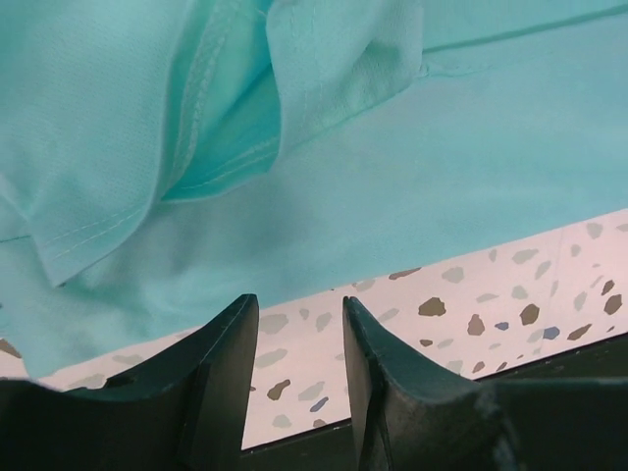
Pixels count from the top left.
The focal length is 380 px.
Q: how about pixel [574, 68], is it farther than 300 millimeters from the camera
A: No
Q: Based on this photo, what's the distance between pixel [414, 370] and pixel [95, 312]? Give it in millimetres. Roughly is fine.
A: Pixel [414, 370] and pixel [95, 312] sit about 171 millimeters from each other.
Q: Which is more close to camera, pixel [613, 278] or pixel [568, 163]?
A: Pixel [613, 278] and pixel [568, 163] differ in depth, and the closer of them is pixel [568, 163].
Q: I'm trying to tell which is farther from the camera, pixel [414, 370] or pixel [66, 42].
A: Between pixel [414, 370] and pixel [66, 42], the greater distance from the camera belongs to pixel [66, 42].
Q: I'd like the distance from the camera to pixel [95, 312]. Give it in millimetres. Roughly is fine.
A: The range from the camera to pixel [95, 312] is 188 millimeters.
